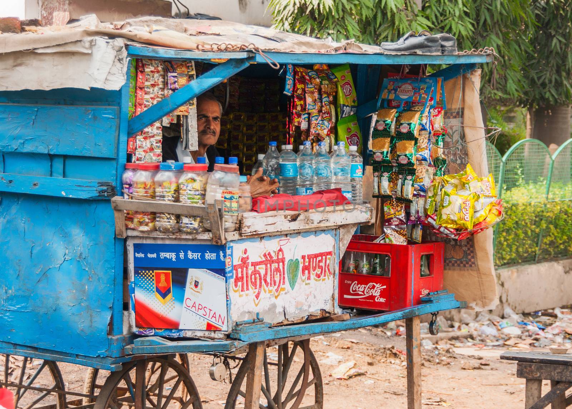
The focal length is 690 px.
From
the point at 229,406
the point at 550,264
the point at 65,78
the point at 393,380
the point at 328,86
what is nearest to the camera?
the point at 65,78

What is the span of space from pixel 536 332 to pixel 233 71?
585 cm

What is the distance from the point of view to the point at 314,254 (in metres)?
3.59

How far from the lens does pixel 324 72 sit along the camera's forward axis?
452 cm

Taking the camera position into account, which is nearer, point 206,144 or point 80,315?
point 80,315

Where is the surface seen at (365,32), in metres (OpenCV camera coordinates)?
(0.93, -2.00, 8.06)

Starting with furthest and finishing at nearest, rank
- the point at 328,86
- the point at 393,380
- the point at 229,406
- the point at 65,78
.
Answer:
the point at 393,380, the point at 328,86, the point at 229,406, the point at 65,78

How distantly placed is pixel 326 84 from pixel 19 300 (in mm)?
2305

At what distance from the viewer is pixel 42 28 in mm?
3475

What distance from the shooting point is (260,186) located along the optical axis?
12.0 feet

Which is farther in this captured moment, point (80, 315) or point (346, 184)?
point (346, 184)

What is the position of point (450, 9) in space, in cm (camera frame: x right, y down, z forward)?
(188, -223, 793)

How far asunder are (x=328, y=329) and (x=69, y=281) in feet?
4.35

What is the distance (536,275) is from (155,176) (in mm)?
6777

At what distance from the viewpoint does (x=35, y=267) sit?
3.31 meters

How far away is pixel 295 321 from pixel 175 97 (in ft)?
4.23

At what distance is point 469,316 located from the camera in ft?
26.0

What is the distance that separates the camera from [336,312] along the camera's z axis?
12.4ft

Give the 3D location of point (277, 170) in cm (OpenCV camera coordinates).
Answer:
(-5, -20, 410)

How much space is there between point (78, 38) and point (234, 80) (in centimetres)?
234

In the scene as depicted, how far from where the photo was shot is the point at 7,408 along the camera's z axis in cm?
199

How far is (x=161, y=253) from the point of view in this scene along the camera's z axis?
317 centimetres
